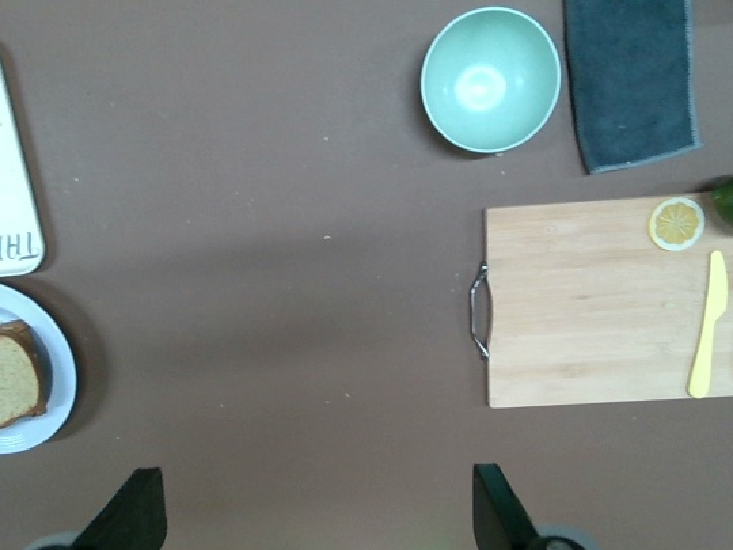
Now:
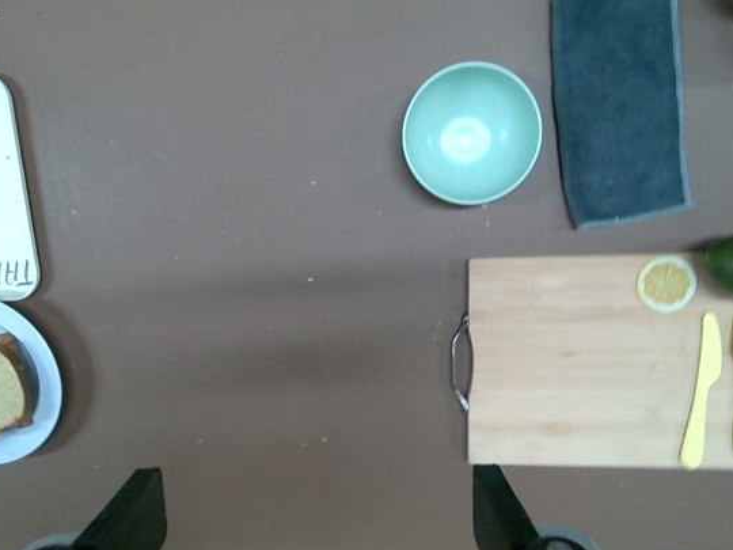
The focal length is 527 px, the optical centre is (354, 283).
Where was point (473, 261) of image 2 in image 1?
[490, 210]
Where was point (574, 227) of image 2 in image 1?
[588, 172]
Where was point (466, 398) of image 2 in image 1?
[485, 346]
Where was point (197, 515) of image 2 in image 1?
[223, 478]
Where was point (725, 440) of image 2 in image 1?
[730, 370]
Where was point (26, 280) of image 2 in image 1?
[30, 253]
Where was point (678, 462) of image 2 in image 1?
[686, 393]
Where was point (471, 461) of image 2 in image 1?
[492, 405]
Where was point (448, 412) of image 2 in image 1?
[469, 360]
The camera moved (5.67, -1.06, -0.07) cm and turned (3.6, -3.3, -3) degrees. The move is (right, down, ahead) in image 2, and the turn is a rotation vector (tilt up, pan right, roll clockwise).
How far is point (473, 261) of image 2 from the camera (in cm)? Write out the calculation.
Match in image 1: (490, 210)
Lens distortion: small
Corrected for the turn = (490, 210) rotated by (-3.6, 3.3, 3) degrees = (525, 251)
Shift in x = 525 − 473 = 52 px
Pixels from centre = 525 − 354 = 171 px
Depth = (focal length × move right − pixels from centre × move ahead) / shift = (527 × 5.67 − 171 × (-0.07)) / 52 = (2988.09 − (-11.97)) / 52 = 3000.06 / 52 = 57.7 cm
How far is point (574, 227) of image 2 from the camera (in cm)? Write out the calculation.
Match in image 1: (588, 172)
Lens distortion: small
Corrected for the turn = (588, 172) rotated by (-3.6, 3.3, 3) degrees = (627, 217)
Shift in x = 627 − 574 = 53 px
Pixels from centre = 627 − 354 = 273 px
Depth = (focal length × move right − pixels from centre × move ahead) / shift = (527 × 5.67 − 273 × (-0.07)) / 53 = (2988.09 − (-19.11)) / 53 = 3007.2 / 53 = 56.7 cm
